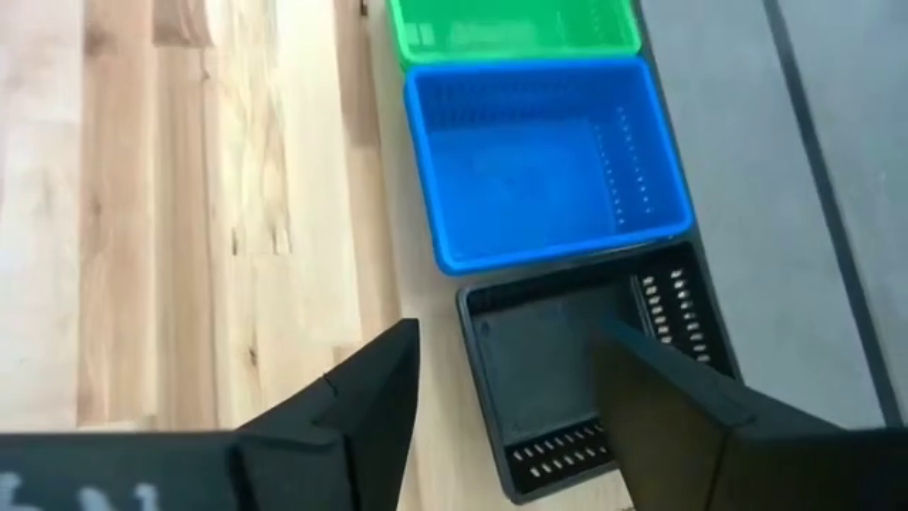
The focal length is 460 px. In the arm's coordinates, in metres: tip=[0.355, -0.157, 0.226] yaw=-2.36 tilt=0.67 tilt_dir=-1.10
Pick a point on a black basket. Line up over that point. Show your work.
Black basket: at (531, 318)
Spot straight below the gripper: (394, 368)
Gap right in the image ~ 0.088 m
Gap up in the image ~ 0.033 m
Image right, in the arm's axes = (cos(yaw), sin(yaw)) = (cos(-2.36), sin(-2.36)) = (-0.710, -0.704)
Image up, in the arm's axes = (-sin(yaw), cos(yaw)) = (0.704, -0.710)
Move = gap right * image right + gap up * image up = 0.088 * (-0.710, -0.704) + 0.033 * (0.704, -0.710) = (-0.039, -0.085) m
Goal = tip + move = (0.355, -0.157) + (-0.039, -0.085) = (0.316, -0.242) m
Length of the move = sqrt((-0.039)**2 + (-0.085)**2) = 0.094 m
Lined up already (within 0.02 m)? 0.094 >= 0.02, so no
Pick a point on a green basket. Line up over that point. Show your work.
Green basket: at (449, 30)
Spot straight below the gripper: (394, 368)
Gap right in the image ~ 0.022 m
Gap up in the image ~ 0.233 m
Image right, in the arm's axes = (cos(yaw), sin(yaw)) = (cos(-2.36), sin(-2.36)) = (-0.710, -0.704)
Image up, in the arm's axes = (-sin(yaw), cos(yaw)) = (0.704, -0.710)
Move = gap right * image right + gap up * image up = 0.022 * (-0.710, -0.704) + 0.233 * (0.704, -0.710) = (0.148, -0.181) m
Goal = tip + move = (0.355, -0.157) + (0.148, -0.181) = (0.503, -0.338) m
Length of the move = sqrt(0.148**2 + (-0.181)**2) = 0.234 m
Lined up already (within 0.02 m)? 0.234 >= 0.02, so no
